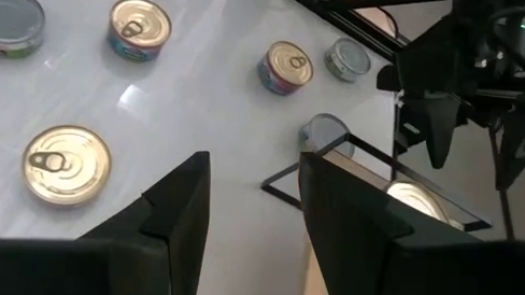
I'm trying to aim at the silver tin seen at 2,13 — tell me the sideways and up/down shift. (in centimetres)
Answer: 27.5 cm to the left, 2.5 cm up
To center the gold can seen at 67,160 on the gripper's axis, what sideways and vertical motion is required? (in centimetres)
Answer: 17.2 cm to the left, 11.5 cm down
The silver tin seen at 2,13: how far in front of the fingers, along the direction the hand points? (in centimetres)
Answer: 33.2 cm
